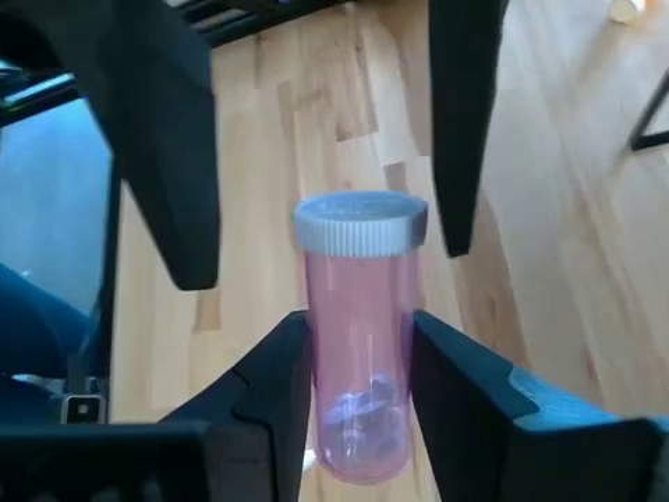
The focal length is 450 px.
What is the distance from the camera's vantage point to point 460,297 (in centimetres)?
38.2

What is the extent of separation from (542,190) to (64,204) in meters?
1.738

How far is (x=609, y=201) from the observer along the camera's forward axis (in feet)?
1.210

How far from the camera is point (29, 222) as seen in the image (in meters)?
1.680

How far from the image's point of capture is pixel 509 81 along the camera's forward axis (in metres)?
0.425

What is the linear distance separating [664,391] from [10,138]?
7.563ft

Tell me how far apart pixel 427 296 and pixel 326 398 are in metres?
0.302

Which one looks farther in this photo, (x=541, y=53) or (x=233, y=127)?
(x=233, y=127)

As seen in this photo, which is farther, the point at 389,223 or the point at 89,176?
the point at 89,176

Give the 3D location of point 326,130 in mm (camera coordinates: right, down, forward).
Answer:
(-8, -125, 471)

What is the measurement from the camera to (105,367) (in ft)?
1.523

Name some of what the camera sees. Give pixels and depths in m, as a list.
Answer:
- pink bottle [354,335]: 0.092 m

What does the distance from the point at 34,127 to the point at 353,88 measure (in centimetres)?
190.3

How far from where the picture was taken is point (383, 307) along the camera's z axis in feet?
0.297

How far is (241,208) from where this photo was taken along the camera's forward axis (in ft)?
1.559

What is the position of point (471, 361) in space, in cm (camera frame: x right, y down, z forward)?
(2.4, 1.9, 7.8)

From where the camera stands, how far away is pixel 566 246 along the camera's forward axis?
0.369m

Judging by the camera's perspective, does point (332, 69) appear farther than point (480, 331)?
Yes
